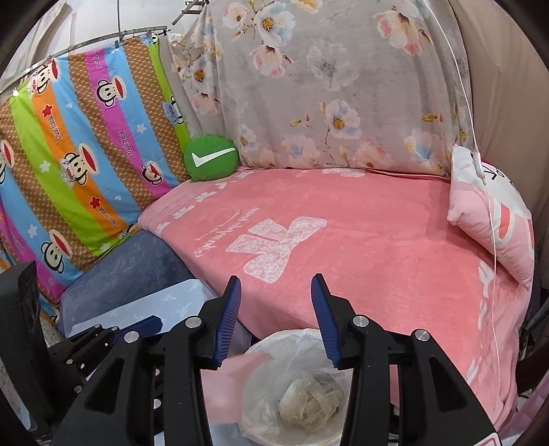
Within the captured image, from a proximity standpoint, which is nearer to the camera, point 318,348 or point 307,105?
point 318,348

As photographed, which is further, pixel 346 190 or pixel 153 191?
pixel 153 191

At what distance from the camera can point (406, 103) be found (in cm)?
54.0

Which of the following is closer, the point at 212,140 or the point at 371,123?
the point at 371,123

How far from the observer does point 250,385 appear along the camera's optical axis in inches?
13.98

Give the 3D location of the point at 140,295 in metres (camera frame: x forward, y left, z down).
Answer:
(0.754, 0.585, 0.281)

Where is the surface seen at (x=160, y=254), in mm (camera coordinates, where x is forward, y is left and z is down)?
(844, 513, 106)

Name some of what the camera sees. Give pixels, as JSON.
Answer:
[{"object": "pink-white pillow", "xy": [494, 211]}]

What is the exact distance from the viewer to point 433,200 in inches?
21.73

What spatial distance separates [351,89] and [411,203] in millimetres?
470

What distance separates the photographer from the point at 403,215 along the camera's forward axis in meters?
0.545

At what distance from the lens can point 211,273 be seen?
0.584 meters

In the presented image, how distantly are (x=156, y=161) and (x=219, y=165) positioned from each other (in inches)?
15.43

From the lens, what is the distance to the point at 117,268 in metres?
0.793

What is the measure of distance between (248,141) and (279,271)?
868 mm

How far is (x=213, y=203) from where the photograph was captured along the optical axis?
0.936m

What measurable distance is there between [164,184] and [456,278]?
140.6 centimetres

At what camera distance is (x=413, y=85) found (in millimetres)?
481
